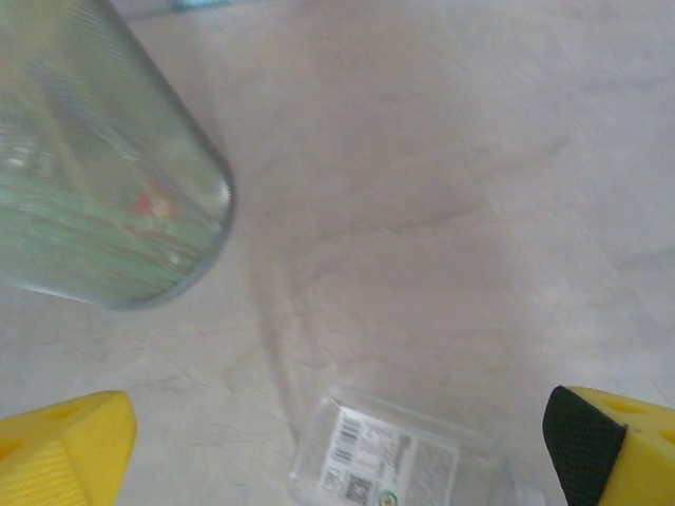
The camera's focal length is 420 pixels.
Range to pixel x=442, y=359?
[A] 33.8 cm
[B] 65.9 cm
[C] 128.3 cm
A
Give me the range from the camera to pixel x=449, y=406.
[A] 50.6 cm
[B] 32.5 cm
B
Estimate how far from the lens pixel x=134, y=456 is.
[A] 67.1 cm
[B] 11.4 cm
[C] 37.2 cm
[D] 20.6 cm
C
